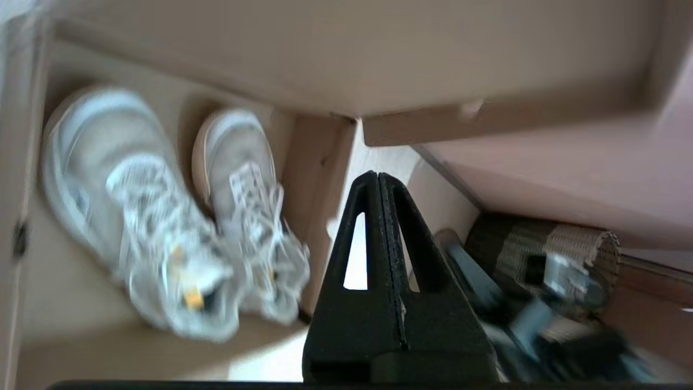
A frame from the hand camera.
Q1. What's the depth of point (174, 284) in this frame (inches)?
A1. It's 13.5 inches away.

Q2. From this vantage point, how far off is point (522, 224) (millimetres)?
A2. About 1061 millimetres from the camera.

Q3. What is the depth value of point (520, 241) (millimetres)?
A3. Roughly 1041 millimetres from the viewpoint.

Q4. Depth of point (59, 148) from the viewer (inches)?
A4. Its depth is about 11.8 inches.

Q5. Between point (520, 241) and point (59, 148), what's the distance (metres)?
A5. approx 1.081 metres

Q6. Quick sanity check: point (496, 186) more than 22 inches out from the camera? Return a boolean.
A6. True

